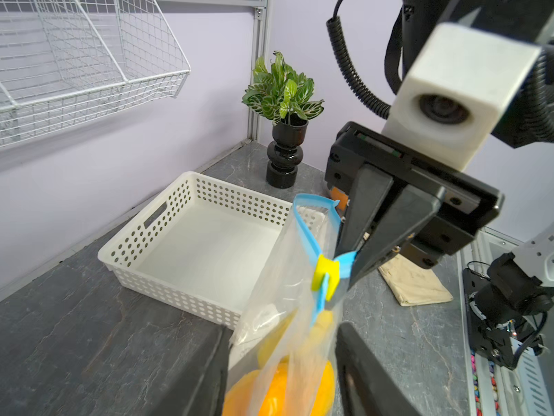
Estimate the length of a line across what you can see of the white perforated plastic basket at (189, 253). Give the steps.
Physical size ≈ 26.4 cm
Edges: (166, 302), (215, 179)
Size in the image = sqrt((215 - 166)^2 + (302 - 179)^2) = 132 px
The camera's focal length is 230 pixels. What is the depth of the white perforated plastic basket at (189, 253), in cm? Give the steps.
Depth = focal length * physical size / size in the image = 230 * 26.4 / 132 = 46.0 cm
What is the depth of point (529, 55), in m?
0.069
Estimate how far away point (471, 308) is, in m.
0.475
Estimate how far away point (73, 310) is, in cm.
37.8
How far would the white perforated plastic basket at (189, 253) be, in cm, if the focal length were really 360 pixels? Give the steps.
Depth = focal length * physical size / size in the image = 360 * 26.4 / 132 = 72.0 cm
